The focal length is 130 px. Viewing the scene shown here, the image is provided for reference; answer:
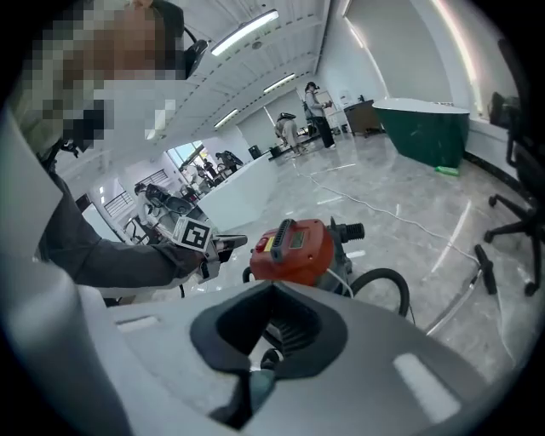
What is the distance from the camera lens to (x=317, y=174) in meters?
1.813

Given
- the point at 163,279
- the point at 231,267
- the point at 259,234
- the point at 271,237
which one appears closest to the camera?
the point at 163,279

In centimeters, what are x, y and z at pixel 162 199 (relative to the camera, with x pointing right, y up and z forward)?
(-187.1, 28.7, 173.4)

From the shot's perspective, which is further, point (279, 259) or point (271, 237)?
point (271, 237)

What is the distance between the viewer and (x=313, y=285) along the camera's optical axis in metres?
0.290

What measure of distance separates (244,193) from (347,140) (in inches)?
118.97

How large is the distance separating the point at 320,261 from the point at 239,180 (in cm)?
139.6

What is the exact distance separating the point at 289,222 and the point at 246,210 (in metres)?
1.255

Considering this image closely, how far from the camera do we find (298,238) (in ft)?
1.147

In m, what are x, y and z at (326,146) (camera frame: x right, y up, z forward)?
(1.315, 1.757, 2.853)

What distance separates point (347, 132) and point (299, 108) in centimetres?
294.4

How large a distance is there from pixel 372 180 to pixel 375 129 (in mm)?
2396

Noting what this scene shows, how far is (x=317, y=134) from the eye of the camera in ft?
17.637

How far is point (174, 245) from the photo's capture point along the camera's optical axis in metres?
0.240

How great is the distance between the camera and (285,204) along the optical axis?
155.2 centimetres

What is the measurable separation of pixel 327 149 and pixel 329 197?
2261mm

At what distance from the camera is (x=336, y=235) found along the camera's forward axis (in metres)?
0.341

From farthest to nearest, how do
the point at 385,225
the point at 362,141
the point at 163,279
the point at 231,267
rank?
the point at 362,141, the point at 231,267, the point at 385,225, the point at 163,279

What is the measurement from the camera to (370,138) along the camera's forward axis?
206.1cm

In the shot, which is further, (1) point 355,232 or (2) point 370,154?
(2) point 370,154

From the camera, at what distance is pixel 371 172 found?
116.0 centimetres

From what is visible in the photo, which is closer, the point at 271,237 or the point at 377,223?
the point at 271,237

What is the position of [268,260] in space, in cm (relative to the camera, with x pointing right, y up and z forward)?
(-1.5, -12.2, 34.8)
